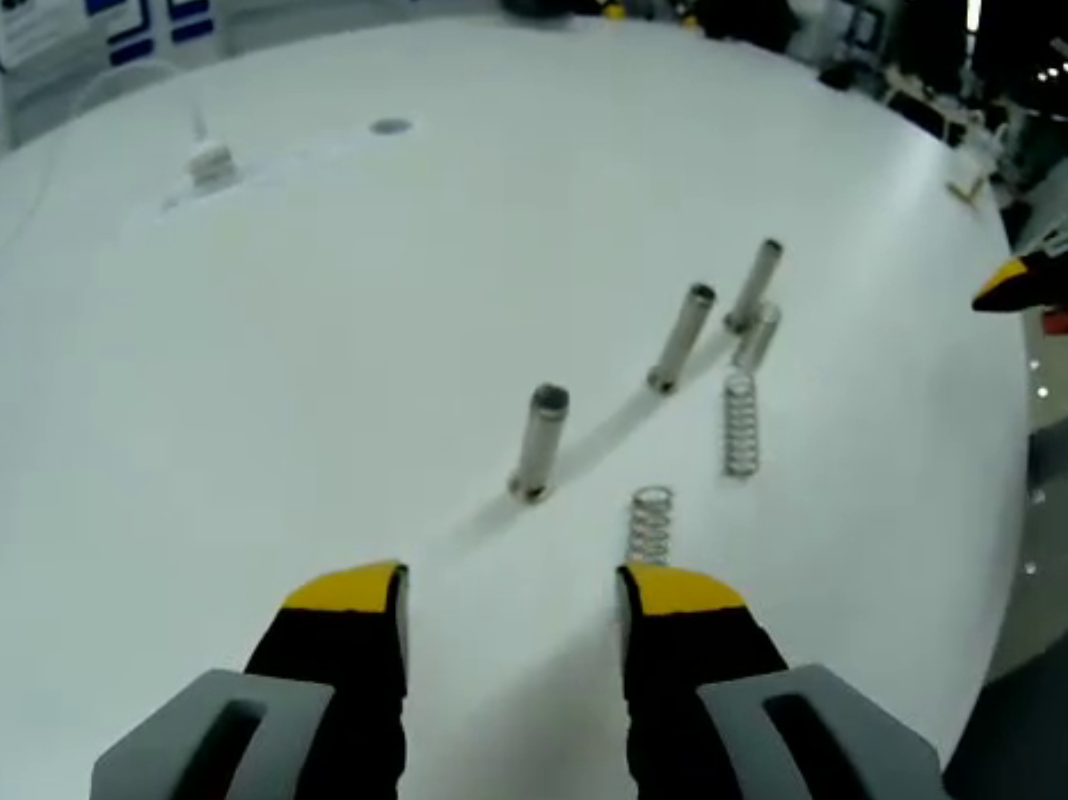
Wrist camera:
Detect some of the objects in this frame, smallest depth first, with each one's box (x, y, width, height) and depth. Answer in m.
1. metal cylinder: [508, 384, 61, 119]; 0.138 m
2. metal spring: [627, 487, 48, 78]; 0.176 m
3. metal cylinder: [647, 283, 69, 110]; 0.180 m
4. metal spring: [723, 368, 36, 110]; 0.198 m
5. metal cylinder: [734, 302, 46, 71]; 0.235 m
6. metal cylinder: [725, 238, 57, 96]; 0.242 m

